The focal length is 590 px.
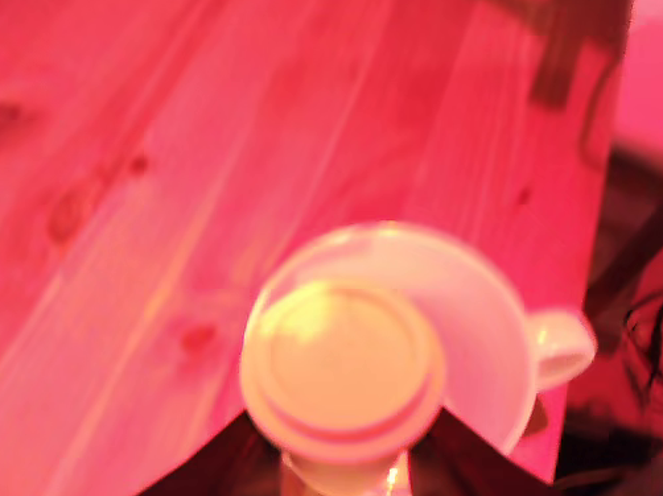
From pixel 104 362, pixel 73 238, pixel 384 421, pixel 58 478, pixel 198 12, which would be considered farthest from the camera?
pixel 198 12

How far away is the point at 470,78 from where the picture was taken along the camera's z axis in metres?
0.328

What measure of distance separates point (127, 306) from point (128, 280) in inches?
0.52

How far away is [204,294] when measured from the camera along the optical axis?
0.263 meters

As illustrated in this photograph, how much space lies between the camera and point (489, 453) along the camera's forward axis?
0.308 ft

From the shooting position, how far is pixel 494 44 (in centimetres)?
34.0

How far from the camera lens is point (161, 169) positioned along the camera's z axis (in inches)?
11.73

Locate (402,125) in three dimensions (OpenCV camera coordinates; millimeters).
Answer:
(36, -63, 312)

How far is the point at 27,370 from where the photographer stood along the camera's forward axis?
9.68 inches

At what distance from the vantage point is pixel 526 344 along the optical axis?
0.171 metres

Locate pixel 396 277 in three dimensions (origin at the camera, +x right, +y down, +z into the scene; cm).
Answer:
(2.2, 1.0, 19.9)

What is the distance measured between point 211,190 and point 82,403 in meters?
0.114

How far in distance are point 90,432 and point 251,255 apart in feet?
0.328

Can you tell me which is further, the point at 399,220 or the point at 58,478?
the point at 399,220

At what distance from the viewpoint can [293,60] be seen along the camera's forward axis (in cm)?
33.5

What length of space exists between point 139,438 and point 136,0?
260mm

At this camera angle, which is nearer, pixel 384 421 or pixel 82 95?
pixel 384 421

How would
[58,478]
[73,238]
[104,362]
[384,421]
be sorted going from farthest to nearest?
1. [73,238]
2. [104,362]
3. [58,478]
4. [384,421]

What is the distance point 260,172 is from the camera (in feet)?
0.974

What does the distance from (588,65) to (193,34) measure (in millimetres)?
219

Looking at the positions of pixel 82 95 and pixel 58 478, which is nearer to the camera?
pixel 58 478

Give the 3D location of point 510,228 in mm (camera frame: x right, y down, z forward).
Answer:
(83, -9, 281)

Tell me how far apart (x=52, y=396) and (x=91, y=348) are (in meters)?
0.024
